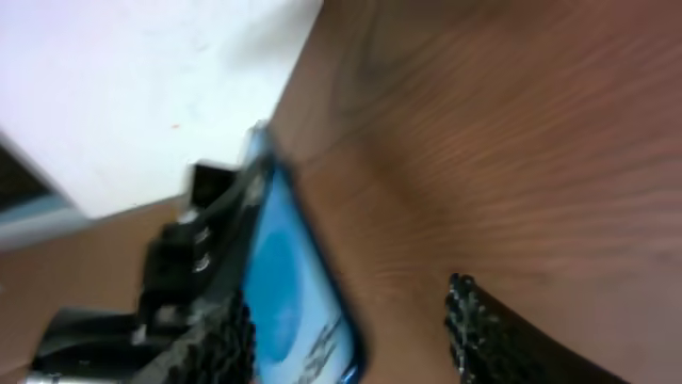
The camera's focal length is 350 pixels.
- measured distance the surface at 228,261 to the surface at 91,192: 23.7 in
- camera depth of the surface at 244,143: 27.5 in
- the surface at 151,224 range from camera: 30.4 in
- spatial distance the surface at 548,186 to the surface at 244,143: 22.6 in
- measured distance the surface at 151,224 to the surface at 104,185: 6.9 in
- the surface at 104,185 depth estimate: 24.5 in
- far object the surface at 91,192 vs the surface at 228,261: The surface at 91,192
